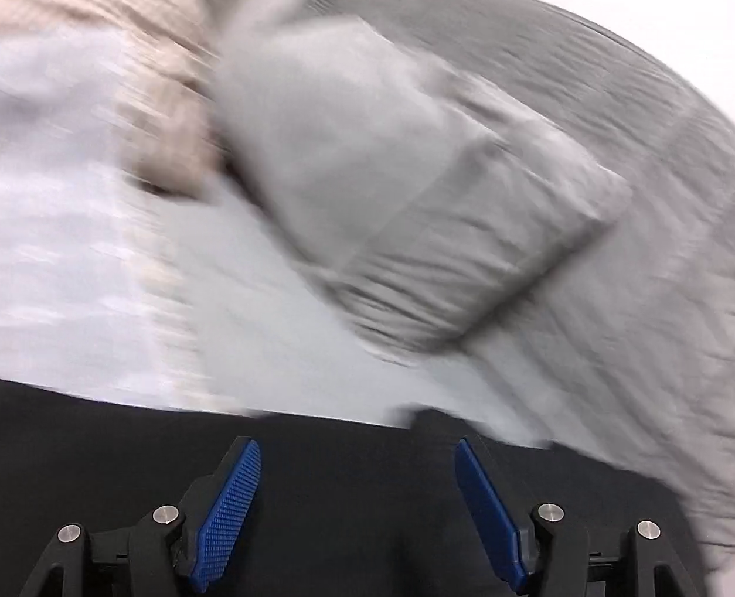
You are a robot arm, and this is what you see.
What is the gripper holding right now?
Nothing between its fingers

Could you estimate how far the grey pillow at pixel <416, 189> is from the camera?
Roughly 38.5 centimeters

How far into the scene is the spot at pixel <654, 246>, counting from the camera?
Roughly 36.7 centimeters

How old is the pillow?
I can't tell the pillow's age from a photo.

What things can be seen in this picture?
There is a grey pillow, a grey quilted cover, a pale sheet, a whitish fringed cloth, a beige piece of fabric, some black material and two gripper fingers with blue pads.

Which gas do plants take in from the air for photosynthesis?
Plants take in carbon dioxide for photosynthesis.

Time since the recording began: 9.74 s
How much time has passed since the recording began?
9.74 seconds have passed since the recording began.

